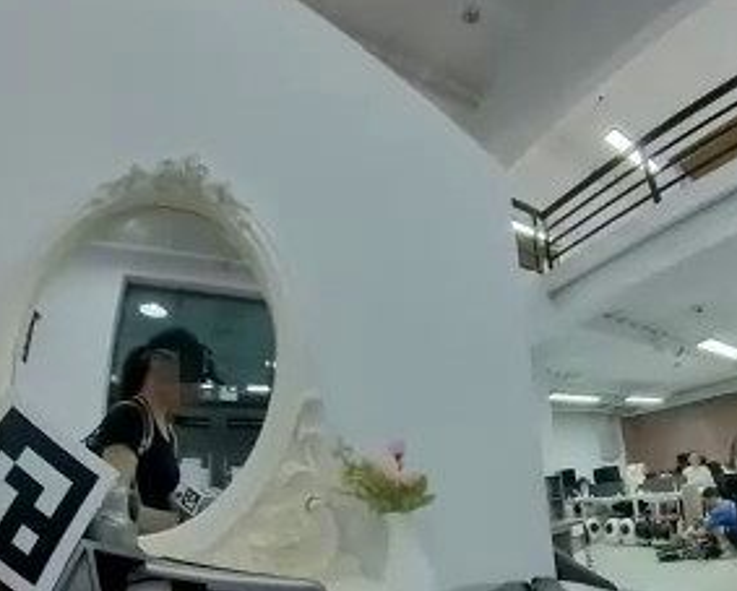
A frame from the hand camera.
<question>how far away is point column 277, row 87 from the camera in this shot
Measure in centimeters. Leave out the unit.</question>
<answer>100.0</answer>
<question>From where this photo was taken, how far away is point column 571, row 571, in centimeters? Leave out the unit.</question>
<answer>72.5</answer>
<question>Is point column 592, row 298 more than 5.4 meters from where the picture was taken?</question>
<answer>no</answer>
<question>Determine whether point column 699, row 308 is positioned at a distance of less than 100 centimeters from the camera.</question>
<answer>no</answer>
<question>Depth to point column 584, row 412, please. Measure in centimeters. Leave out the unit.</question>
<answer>430.9</answer>
